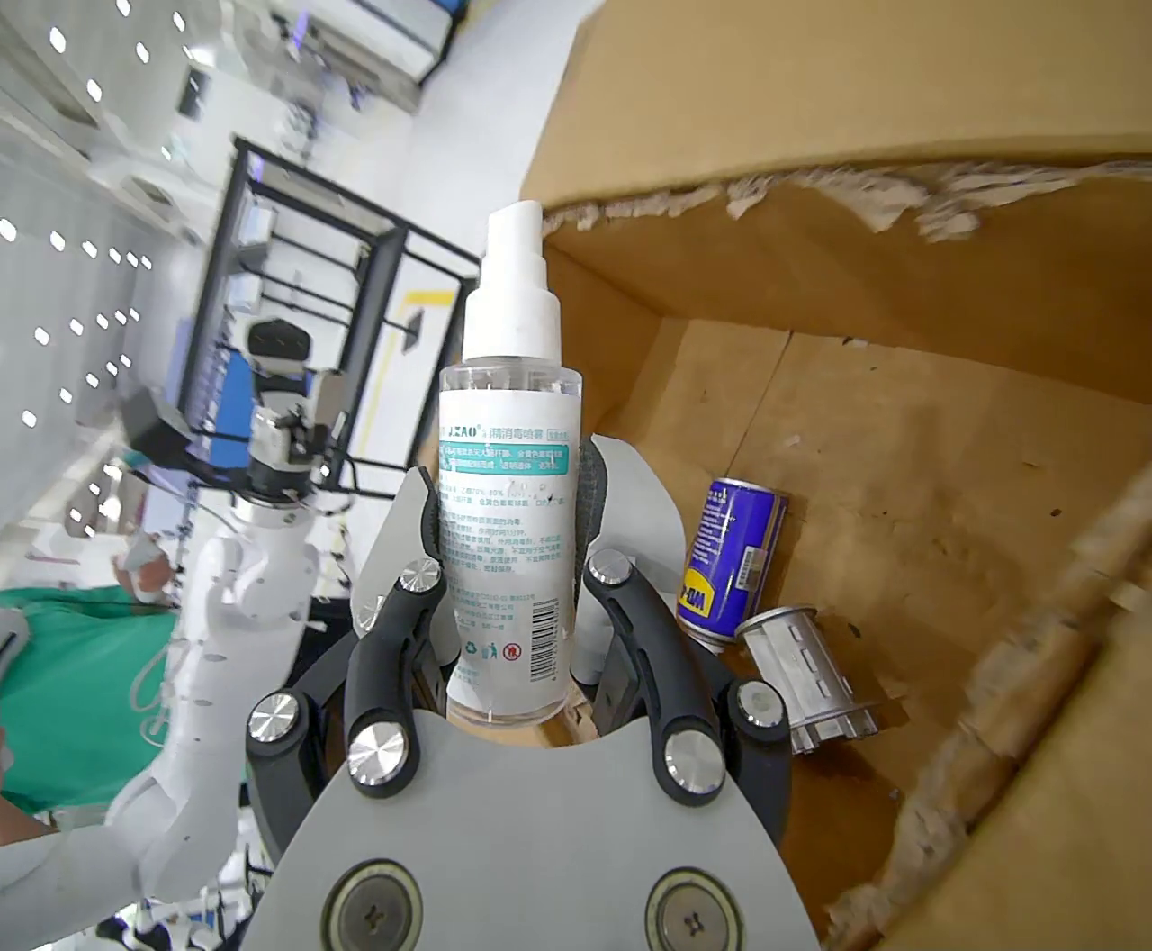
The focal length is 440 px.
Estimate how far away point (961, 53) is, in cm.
9.7
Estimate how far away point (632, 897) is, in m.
0.052
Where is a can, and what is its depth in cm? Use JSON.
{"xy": [742, 520], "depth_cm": 25.2}
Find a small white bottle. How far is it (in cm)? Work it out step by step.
Pixel: (509, 404)
Edge pixels: (440, 461), (576, 466)
Apparent size = √((576 − 440)² + (466 − 461)²) = 136 px
Actual size ≈ 3.4 cm
Distance from the camera = focal length × actual size / apparent size = 440 × 3.4 / 136 = 11.0 cm
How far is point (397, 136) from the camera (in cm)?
406.4
